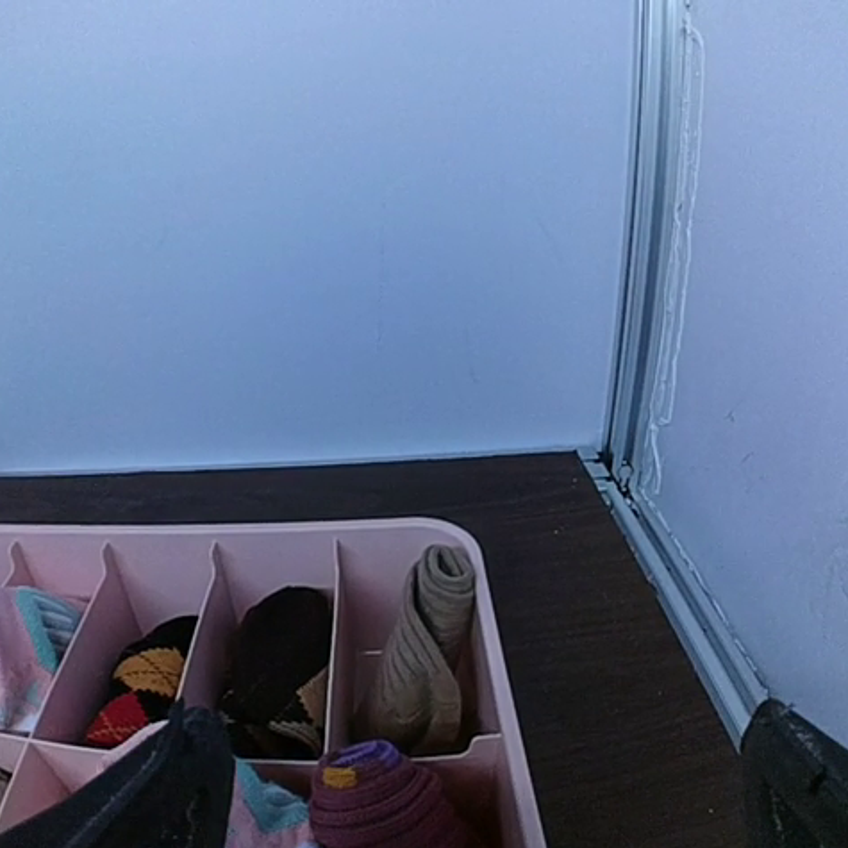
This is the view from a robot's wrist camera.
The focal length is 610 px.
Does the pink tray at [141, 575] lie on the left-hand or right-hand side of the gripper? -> Left.
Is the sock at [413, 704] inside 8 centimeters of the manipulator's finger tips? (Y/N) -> N.
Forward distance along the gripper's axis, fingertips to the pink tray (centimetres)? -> 15.1 centimeters.
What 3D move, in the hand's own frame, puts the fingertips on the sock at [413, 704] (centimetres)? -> Left 2.6 centimeters / down 10.2 centimeters / forward 9.5 centimeters.
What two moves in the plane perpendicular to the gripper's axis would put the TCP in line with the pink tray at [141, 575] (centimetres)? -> Left 16.9 centimeters / down 8.9 centimeters.
